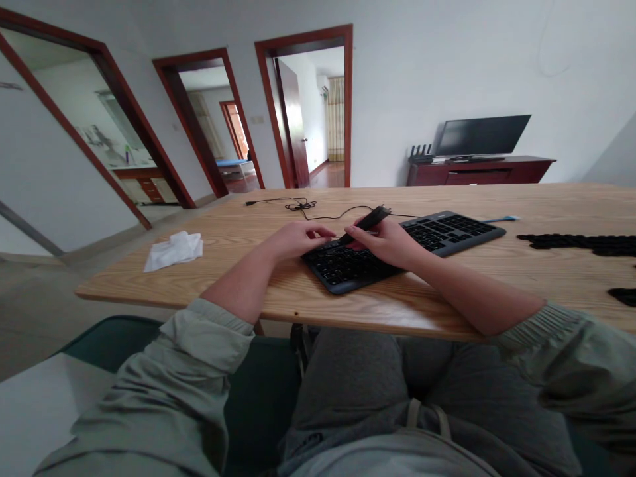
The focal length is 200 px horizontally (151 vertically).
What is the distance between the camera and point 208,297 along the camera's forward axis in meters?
0.260

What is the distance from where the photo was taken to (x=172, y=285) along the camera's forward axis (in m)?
0.357

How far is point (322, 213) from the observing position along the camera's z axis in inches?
23.90

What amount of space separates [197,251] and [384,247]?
0.391 m

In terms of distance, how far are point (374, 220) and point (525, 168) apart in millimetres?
2642

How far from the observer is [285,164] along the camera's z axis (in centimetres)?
268.1

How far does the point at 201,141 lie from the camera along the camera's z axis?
269.2 centimetres

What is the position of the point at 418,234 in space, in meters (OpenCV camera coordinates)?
(0.212, -0.011, 0.435)

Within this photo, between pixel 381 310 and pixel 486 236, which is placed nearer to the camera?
pixel 381 310

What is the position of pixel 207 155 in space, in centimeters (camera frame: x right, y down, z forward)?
(-153.0, -151.7, 277.4)

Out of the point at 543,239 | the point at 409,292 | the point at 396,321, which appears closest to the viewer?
the point at 396,321

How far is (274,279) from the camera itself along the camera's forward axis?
1.151 feet

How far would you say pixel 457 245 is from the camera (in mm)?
400

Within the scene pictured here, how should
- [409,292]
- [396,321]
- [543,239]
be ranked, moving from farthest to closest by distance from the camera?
1. [543,239]
2. [409,292]
3. [396,321]

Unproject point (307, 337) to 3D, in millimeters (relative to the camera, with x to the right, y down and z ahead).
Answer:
(-29, 361, 571)

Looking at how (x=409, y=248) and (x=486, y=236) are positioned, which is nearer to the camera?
(x=409, y=248)

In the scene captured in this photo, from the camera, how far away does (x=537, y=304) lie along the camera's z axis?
20.9 cm

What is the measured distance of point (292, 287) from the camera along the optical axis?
0.329m

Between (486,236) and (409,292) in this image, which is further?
(486,236)

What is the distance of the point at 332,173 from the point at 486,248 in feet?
20.297

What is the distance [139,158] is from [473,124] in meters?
4.173

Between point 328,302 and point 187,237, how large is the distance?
40.1cm

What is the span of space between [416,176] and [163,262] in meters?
2.378
